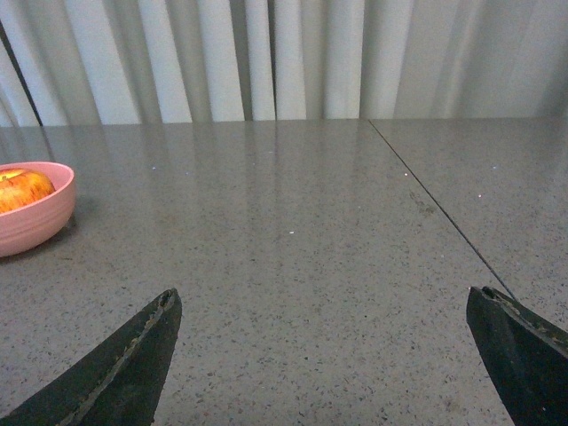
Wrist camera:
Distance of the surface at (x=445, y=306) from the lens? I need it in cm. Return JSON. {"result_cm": 27.3}
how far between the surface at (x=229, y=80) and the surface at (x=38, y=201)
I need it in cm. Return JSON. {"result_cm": 46.6}
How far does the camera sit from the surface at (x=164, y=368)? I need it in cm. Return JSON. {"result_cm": 8.9}
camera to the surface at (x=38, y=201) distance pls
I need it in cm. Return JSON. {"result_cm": 30.9}
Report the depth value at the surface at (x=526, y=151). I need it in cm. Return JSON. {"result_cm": 55.7}
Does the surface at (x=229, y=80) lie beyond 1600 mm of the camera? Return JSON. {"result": false}
